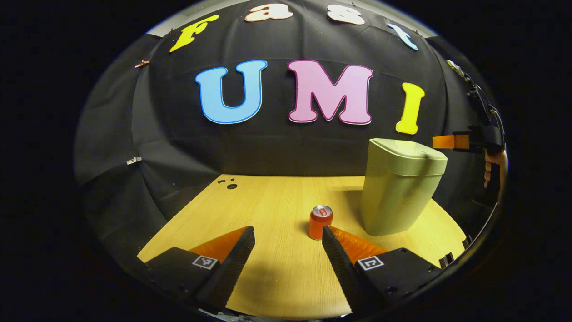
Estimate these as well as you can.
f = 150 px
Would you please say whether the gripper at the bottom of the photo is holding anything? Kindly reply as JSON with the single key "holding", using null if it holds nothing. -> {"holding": null}
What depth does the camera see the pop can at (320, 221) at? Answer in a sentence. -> Seen from the camera, the pop can at (320, 221) lies at a depth of 12.7 inches.
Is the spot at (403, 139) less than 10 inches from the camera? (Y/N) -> N.
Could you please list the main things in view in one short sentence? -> There is a wooden table with a red can and a green lidded bin on it, black gripper fingers with orange parts, and colourful letters on a black curtain.
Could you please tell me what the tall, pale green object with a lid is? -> A bin
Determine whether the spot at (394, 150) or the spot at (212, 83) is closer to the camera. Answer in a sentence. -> Comparing the spot at (394, 150) with the spot at (212, 83), the nearer to the camera is the spot at (394, 150).
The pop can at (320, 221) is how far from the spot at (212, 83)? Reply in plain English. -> Straight-line distance, the spot at (212, 83) to the pop can at (320, 221): 28.0 inches.
